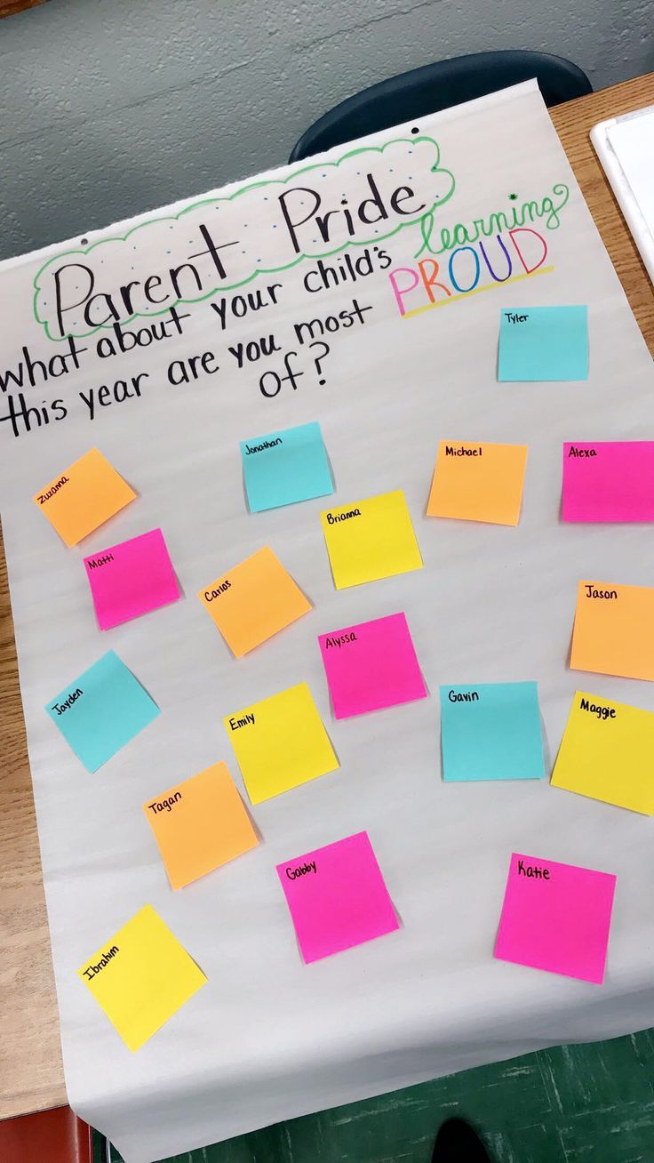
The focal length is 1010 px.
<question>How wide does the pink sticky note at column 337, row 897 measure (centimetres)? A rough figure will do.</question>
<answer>about 8 centimetres</answer>
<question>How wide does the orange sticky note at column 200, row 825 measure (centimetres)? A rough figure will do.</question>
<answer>about 9 centimetres</answer>
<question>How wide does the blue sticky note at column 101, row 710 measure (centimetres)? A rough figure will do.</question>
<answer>about 7 centimetres</answer>
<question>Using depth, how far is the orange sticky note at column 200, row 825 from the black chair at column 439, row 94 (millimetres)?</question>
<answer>about 827 millimetres</answer>
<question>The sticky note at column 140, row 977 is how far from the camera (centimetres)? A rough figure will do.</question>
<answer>about 78 centimetres</answer>
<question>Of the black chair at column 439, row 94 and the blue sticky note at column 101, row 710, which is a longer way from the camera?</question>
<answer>the black chair</answer>
